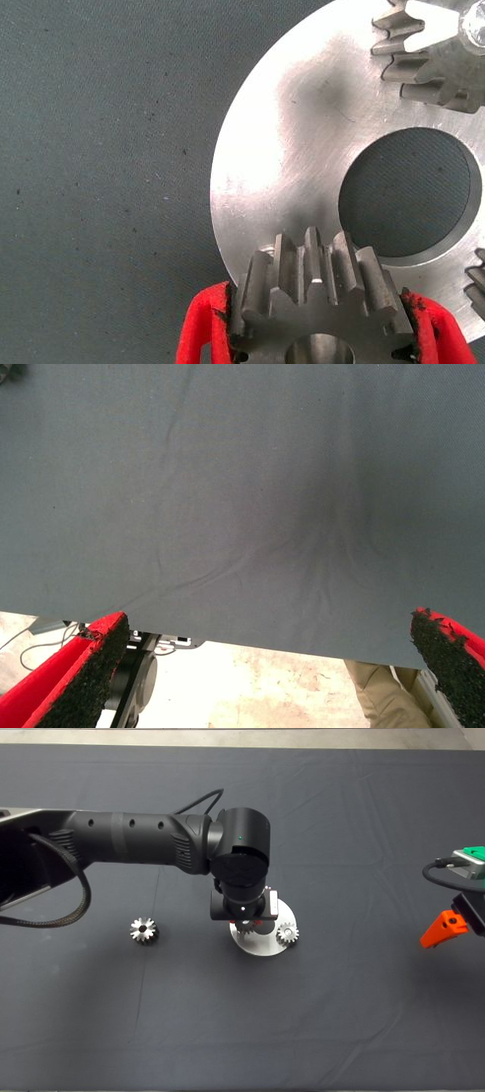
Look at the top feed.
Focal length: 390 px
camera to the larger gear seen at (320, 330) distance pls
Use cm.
8 cm
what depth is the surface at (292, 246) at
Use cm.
9 cm
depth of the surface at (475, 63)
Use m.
0.09 m
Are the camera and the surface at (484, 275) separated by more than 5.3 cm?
yes
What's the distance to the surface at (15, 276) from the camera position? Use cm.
15 cm
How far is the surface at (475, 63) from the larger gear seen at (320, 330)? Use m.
0.08 m
